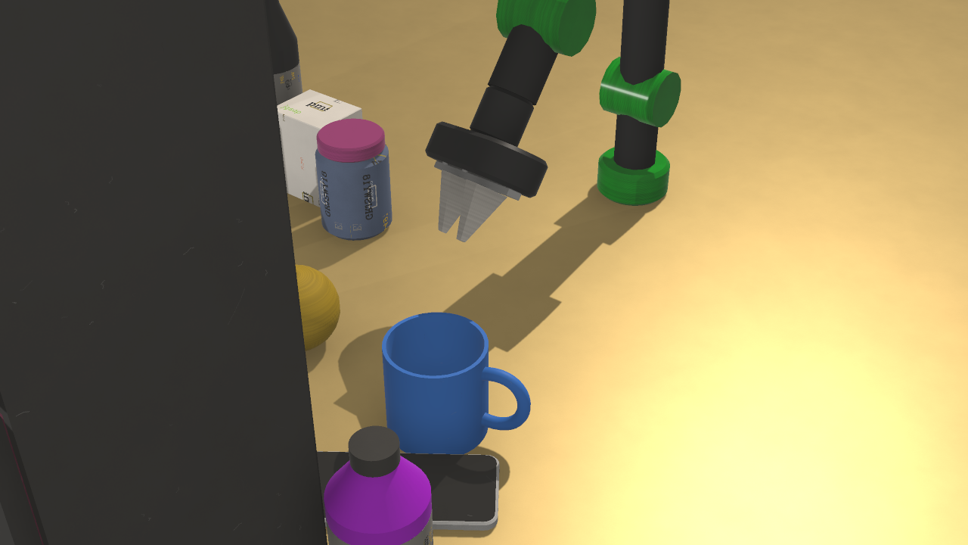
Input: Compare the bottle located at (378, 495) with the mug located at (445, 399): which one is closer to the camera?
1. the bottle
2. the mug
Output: 1.
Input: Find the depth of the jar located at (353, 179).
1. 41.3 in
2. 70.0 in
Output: 1.
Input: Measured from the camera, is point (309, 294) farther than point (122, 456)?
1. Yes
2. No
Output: 1.
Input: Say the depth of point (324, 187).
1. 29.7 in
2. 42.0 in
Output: 2.
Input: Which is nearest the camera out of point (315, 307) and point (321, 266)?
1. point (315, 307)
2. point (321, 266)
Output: 1.
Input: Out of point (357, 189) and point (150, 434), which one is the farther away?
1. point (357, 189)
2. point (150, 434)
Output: 1.
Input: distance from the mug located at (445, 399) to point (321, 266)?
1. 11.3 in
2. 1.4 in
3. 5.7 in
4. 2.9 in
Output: 1.
